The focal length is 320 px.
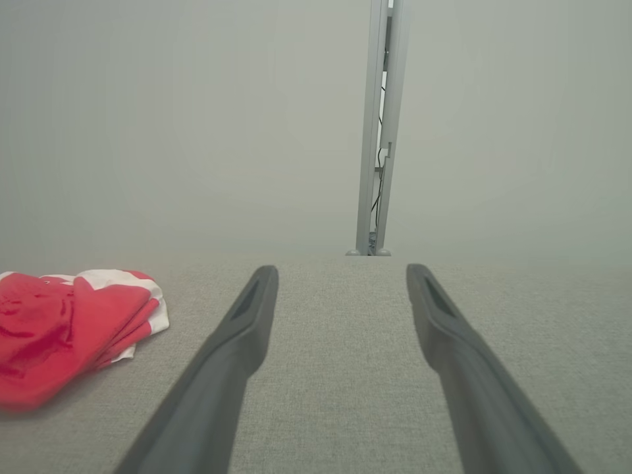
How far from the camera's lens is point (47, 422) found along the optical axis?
22.8 cm

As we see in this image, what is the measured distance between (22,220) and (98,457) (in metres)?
0.873

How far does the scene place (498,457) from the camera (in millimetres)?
48

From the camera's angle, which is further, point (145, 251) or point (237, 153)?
point (145, 251)

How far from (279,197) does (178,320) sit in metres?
0.469

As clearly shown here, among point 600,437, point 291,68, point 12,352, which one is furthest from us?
point 291,68

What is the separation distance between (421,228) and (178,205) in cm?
58.1

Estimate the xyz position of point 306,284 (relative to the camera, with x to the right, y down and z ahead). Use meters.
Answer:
(-0.012, 0.059, 0.396)

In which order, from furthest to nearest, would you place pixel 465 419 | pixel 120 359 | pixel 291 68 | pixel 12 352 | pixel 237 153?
pixel 237 153
pixel 291 68
pixel 120 359
pixel 12 352
pixel 465 419

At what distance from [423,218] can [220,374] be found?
2.496 ft

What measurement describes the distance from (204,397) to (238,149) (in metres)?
0.716

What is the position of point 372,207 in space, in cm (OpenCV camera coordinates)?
(13.7, -7.0, 77.6)

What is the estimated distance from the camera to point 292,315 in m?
0.333

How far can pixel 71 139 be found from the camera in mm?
745

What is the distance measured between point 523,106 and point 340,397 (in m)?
0.717

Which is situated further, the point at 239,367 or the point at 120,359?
the point at 120,359

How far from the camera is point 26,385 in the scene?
230 mm

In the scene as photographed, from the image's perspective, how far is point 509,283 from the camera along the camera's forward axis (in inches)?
15.63

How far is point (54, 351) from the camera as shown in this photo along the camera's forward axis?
256 millimetres

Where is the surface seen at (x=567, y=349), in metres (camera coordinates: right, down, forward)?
(0.234, 0.105, 0.272)

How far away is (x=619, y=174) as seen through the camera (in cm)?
68.2

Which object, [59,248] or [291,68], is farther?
[59,248]

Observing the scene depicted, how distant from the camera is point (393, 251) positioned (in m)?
0.810
